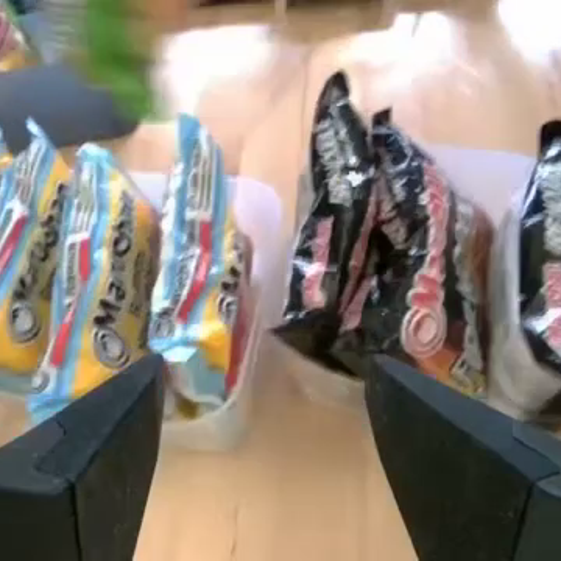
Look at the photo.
How far to the left or right of where the gripper is pointing is the dark packet at pixel (331,256)? Answer: right by 37 mm
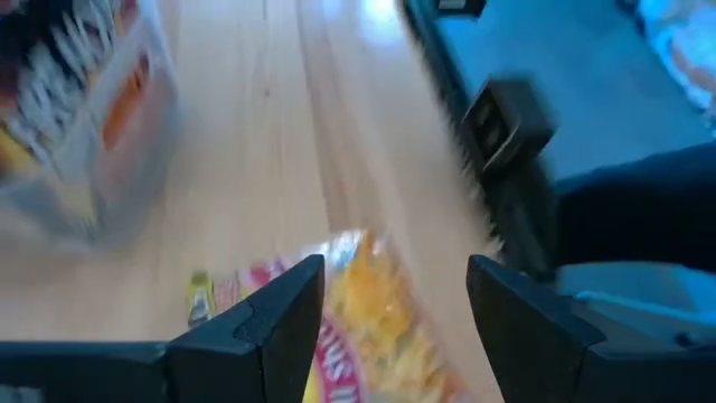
How far to the left or right of where the gripper is pointing is the packet? Answer: left by 2 mm
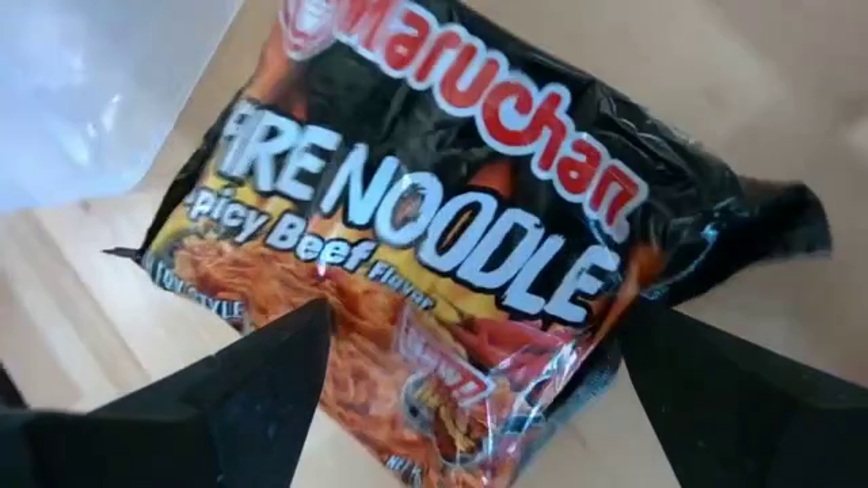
How far to the left or right of where the gripper is pointing is the Fire Noodle packet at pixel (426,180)? Answer: left by 12 mm
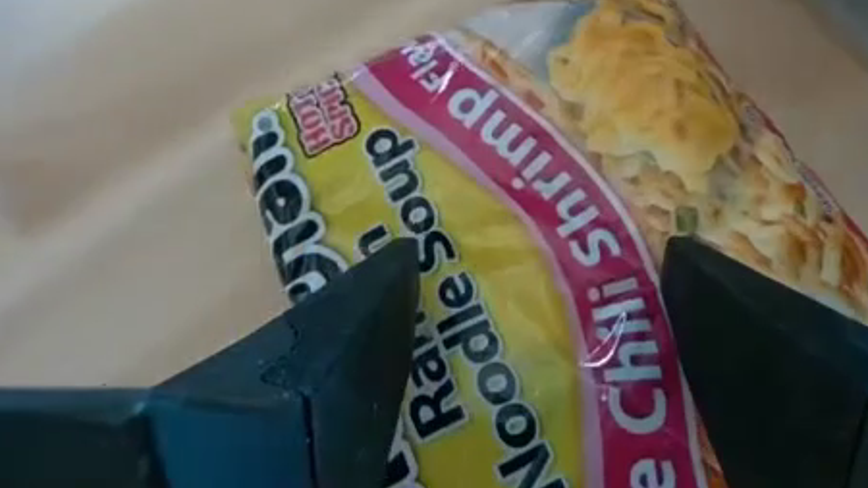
How far to the left or right of where the gripper is pointing is the packet? Answer: right by 2 mm
